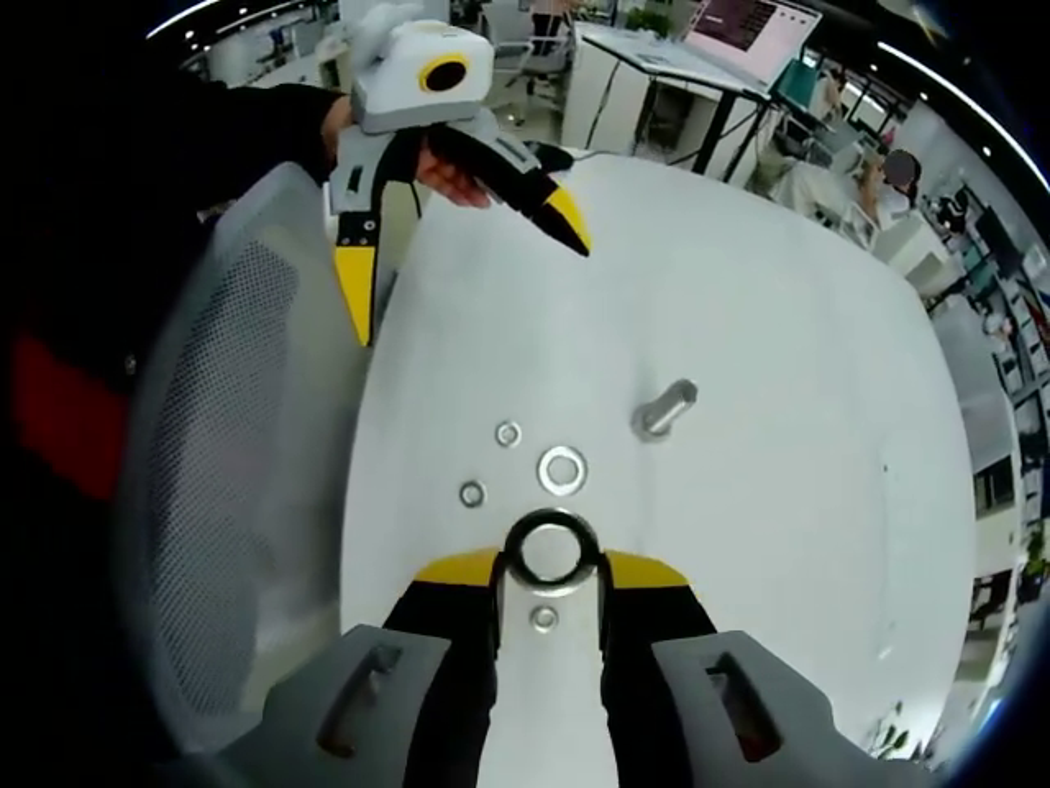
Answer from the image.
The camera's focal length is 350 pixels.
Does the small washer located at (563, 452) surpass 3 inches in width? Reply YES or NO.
NO.
